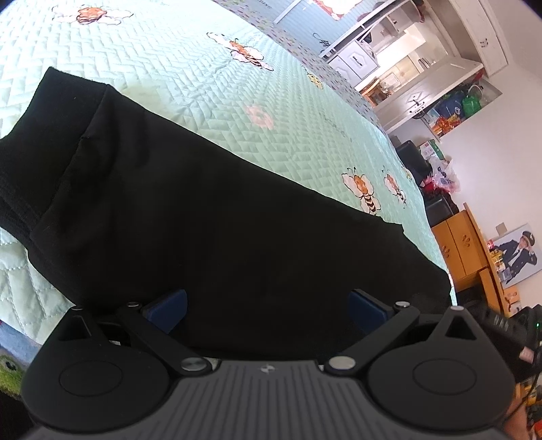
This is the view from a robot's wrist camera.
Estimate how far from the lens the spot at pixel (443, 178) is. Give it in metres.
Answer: 1.749 m
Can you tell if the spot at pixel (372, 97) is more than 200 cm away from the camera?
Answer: Yes
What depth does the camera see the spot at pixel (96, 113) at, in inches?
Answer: 4.4 in
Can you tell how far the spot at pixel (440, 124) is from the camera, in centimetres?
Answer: 216.2 cm
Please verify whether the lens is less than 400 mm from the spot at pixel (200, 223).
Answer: Yes
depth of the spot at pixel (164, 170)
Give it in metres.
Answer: 0.159 m
